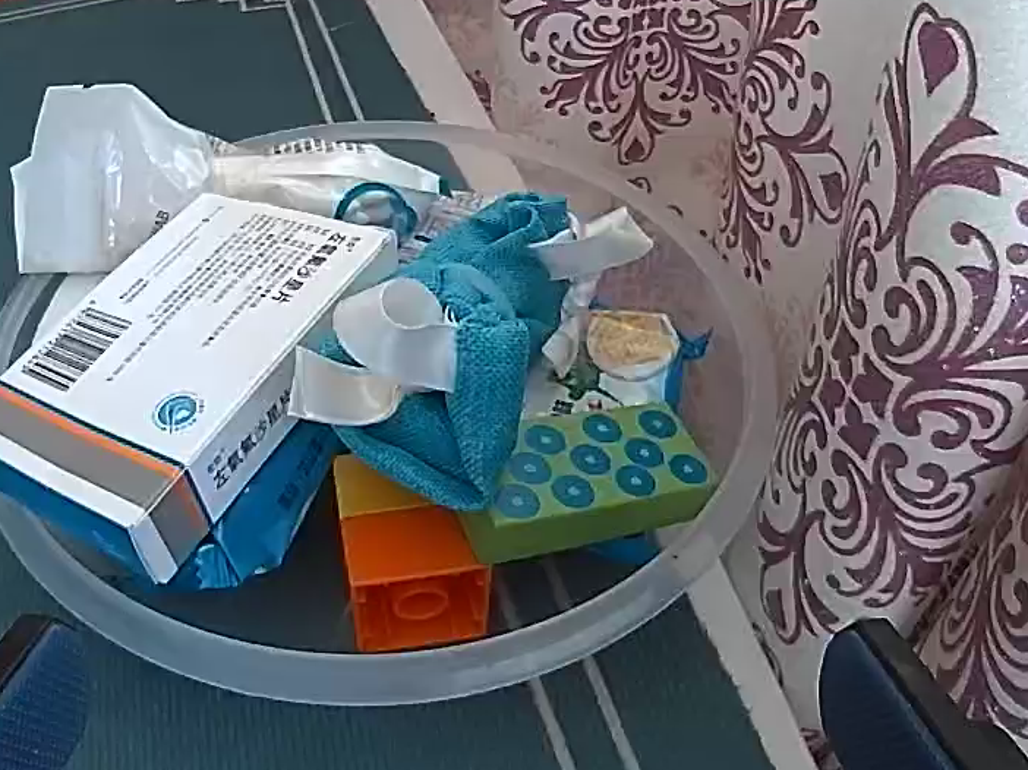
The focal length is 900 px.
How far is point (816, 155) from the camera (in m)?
0.234
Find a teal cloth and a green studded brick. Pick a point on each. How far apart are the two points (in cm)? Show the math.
Teal cloth: at (444, 450), depth ≈ 18.3 cm
Green studded brick: at (582, 476), depth ≈ 20.0 cm
Difference in the image plane ≈ 3.2 cm
Depth difference = 20.0 - 18.3 = 1.7 cm
Total distance = √(difference in the image plane² + depth difference²) = √(3.2² + 1.7²) = 3.6 cm
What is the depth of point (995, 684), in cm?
13.8
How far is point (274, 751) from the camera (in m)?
0.192
